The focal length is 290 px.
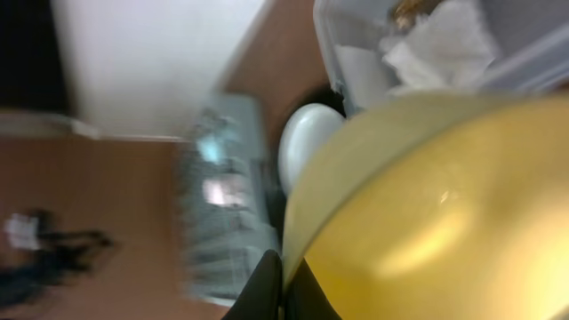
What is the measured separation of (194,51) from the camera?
0.746 m

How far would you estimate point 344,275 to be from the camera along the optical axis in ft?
0.443

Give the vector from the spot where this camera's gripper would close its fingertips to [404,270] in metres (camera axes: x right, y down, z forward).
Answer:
(0.060, 0.019, 0.045)

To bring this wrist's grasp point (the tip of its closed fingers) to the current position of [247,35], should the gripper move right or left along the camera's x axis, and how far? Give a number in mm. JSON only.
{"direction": "left", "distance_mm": 83}

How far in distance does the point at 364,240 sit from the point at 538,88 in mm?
230

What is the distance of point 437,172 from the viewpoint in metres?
0.126

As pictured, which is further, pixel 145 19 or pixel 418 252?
pixel 145 19

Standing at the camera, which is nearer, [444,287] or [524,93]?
[444,287]

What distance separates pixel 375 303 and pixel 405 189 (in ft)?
0.183

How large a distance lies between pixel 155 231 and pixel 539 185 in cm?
102.4

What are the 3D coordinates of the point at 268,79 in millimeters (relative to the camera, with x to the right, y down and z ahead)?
(-30, -171, 621)

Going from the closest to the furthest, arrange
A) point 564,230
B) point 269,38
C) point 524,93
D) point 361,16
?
point 564,230
point 524,93
point 361,16
point 269,38

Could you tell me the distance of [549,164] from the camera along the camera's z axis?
10.9 centimetres

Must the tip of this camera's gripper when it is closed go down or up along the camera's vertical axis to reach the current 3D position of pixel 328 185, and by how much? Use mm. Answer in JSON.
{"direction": "up", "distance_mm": 27}

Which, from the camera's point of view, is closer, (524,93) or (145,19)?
(524,93)

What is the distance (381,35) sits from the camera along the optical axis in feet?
1.215

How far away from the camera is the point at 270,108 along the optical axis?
610 millimetres

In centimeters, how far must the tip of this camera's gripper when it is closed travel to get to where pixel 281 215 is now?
48.2

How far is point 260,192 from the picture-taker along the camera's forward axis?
0.618m

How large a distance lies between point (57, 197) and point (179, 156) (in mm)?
372

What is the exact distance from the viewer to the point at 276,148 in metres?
0.581

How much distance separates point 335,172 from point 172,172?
1.063m

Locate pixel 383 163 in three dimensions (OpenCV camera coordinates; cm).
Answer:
(2.5, 0.1, 7.0)

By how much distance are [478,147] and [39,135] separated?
1151mm

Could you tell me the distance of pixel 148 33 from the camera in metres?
0.664

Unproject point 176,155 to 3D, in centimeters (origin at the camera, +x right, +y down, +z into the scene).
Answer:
(-37.5, -1.4, 102.4)

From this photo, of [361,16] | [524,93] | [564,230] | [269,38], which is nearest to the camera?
[564,230]
